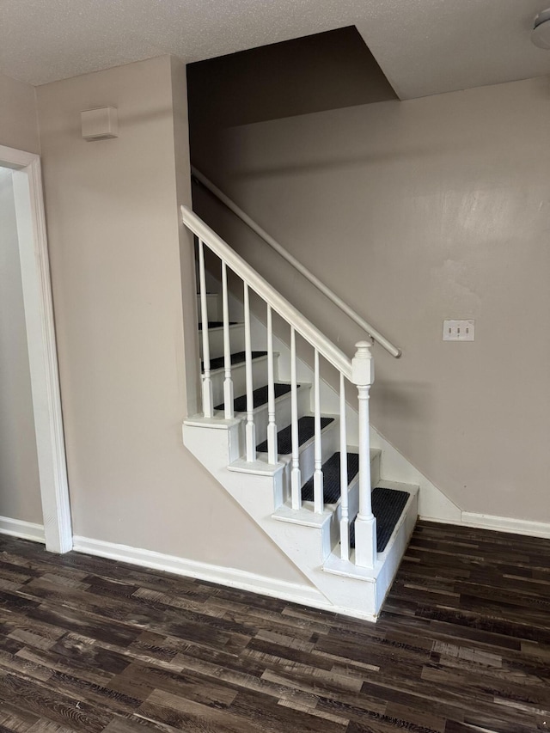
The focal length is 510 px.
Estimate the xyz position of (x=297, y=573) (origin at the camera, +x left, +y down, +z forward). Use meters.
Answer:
(-0.10, 0.90, 2.23)

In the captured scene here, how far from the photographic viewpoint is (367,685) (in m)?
1.74

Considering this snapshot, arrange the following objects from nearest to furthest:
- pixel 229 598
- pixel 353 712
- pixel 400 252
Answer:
pixel 353 712
pixel 229 598
pixel 400 252

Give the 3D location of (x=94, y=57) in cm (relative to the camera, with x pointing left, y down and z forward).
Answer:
(78, -133, 220)

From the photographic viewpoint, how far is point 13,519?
9.73 feet

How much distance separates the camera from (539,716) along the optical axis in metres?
1.59

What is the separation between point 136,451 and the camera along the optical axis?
2537 millimetres

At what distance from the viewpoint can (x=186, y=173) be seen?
2328 millimetres

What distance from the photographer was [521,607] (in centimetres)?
214

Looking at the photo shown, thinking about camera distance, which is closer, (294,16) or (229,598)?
(294,16)

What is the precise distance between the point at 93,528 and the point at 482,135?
2.88 metres

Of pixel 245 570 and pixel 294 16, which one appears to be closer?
pixel 294 16

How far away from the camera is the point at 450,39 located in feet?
6.75

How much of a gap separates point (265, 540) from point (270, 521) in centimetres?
13

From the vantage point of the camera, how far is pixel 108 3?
71.1 inches

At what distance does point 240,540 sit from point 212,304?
1.49 meters

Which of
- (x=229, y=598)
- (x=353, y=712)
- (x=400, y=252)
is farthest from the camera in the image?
(x=400, y=252)

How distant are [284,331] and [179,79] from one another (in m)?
1.52

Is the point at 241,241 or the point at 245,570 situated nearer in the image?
the point at 245,570

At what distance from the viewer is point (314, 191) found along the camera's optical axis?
3.03m

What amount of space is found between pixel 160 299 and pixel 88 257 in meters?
0.47

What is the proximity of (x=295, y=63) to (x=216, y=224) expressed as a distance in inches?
41.5

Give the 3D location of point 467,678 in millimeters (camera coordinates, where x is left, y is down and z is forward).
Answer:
(-660, 1067, 1755)
